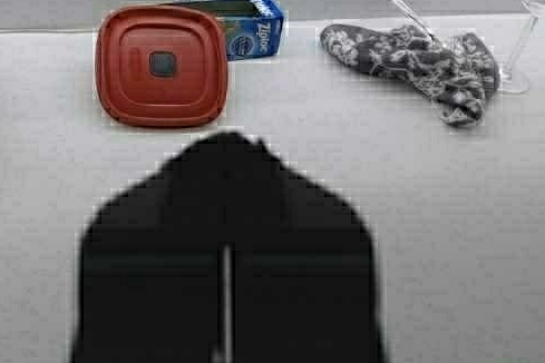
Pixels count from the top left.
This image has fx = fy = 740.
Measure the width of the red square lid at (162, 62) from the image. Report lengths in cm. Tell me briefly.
Maybe 13.7 cm.
